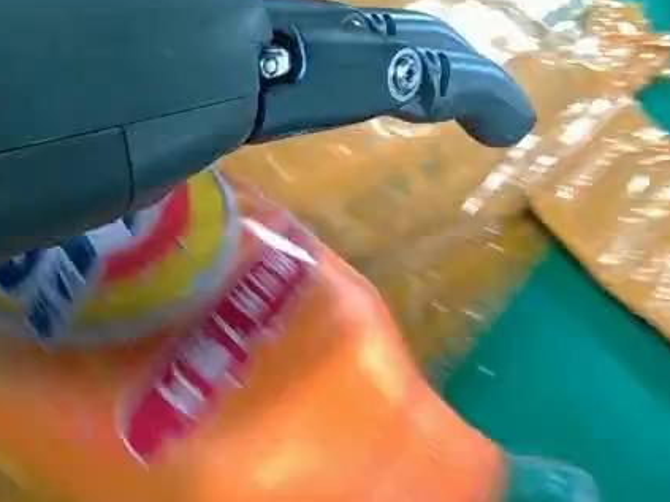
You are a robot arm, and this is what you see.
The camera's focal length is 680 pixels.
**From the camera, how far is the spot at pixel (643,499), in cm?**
19.0 cm

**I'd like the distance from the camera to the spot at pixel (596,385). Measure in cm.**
20.5 cm

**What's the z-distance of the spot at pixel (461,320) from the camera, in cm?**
20.1 cm

